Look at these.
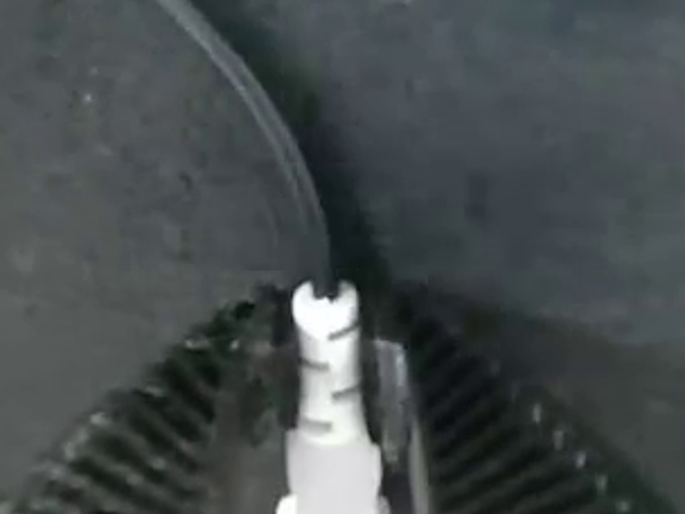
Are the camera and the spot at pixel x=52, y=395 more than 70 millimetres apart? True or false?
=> true
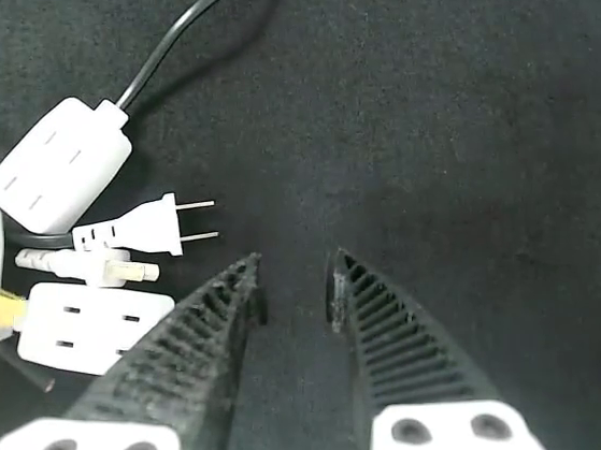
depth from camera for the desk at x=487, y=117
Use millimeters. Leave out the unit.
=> 206
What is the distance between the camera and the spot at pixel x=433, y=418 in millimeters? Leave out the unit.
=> 78
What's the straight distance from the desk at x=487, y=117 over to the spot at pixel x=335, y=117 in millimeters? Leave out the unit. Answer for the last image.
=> 65
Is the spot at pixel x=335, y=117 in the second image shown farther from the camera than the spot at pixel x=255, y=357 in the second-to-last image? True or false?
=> true
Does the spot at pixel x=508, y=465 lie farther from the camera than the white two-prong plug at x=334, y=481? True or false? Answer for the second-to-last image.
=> false
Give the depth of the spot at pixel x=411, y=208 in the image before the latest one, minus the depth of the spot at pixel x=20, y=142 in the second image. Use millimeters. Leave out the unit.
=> -61
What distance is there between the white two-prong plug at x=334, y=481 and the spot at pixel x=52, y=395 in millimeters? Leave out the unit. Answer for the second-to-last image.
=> 47
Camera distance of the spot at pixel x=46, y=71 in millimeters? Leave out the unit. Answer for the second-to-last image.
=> 123
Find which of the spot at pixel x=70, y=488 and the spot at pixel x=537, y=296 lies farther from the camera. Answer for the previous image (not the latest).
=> spot at pixel x=537, y=296
